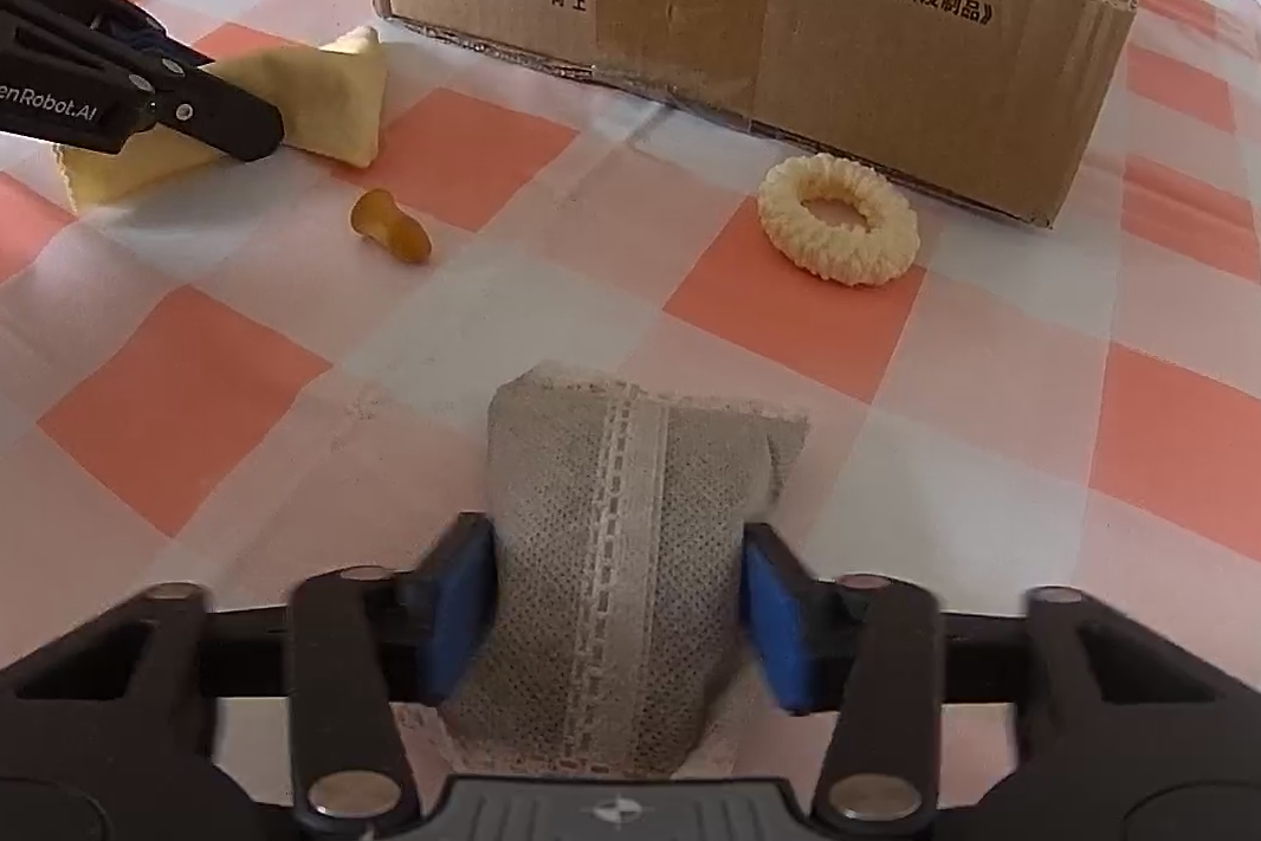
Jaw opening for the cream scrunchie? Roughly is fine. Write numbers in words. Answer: four centimetres
